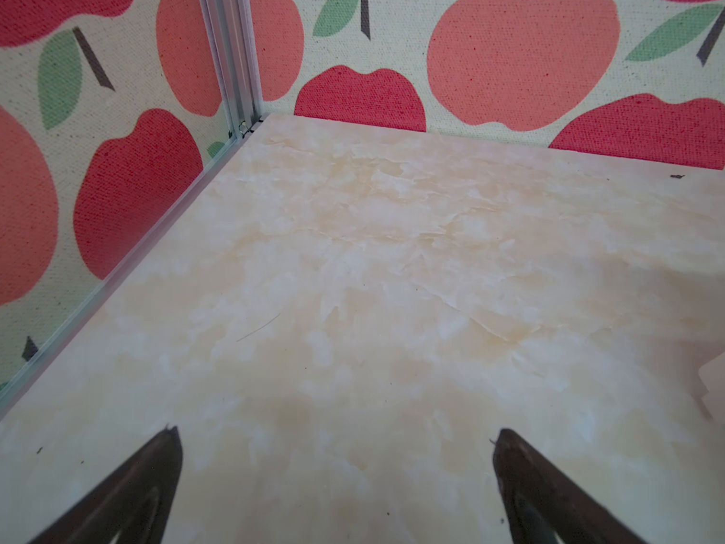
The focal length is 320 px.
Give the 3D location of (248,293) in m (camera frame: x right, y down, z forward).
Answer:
(-0.083, 0.014, 0.228)

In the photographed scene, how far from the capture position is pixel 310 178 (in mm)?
323

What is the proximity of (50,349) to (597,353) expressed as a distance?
39.4 centimetres

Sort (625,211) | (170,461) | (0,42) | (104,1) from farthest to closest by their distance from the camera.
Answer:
(625,211), (104,1), (0,42), (170,461)

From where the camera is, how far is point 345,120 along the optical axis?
1.459 feet

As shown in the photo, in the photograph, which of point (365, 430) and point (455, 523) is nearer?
point (455, 523)

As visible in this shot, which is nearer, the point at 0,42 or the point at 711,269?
the point at 0,42

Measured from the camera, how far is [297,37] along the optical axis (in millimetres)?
385

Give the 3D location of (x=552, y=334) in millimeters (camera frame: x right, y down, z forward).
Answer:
(123, 38, 223)

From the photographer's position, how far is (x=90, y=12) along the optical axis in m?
0.22

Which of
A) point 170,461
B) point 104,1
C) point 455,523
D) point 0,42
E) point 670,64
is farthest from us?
point 670,64

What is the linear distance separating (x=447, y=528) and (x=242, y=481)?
98 millimetres

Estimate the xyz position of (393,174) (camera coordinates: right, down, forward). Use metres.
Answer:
(0.031, -0.096, 0.335)

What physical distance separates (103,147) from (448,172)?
32.4cm

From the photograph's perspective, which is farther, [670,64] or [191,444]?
[670,64]

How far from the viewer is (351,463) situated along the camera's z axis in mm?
165

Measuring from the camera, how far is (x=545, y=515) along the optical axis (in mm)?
78

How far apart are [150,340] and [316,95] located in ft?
1.17

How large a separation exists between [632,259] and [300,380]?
0.27 m

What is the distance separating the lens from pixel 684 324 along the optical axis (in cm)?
23.6

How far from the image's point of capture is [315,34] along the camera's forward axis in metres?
0.38

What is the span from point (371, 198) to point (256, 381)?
0.19 m

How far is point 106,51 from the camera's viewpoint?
24.4 centimetres
